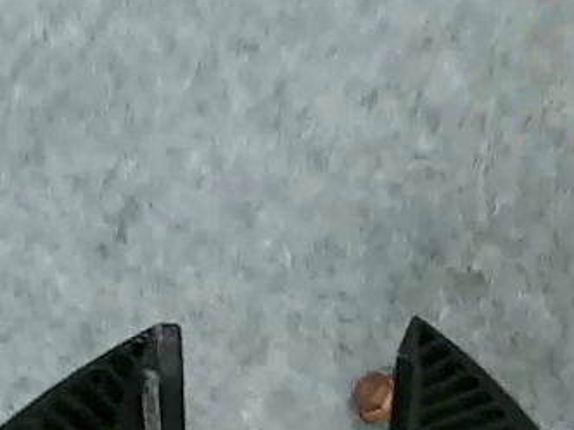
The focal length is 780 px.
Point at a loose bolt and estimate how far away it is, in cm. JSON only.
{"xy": [374, 396], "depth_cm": 29.1}
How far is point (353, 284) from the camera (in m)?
0.291
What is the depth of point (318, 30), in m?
0.275
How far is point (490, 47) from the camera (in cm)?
28.6
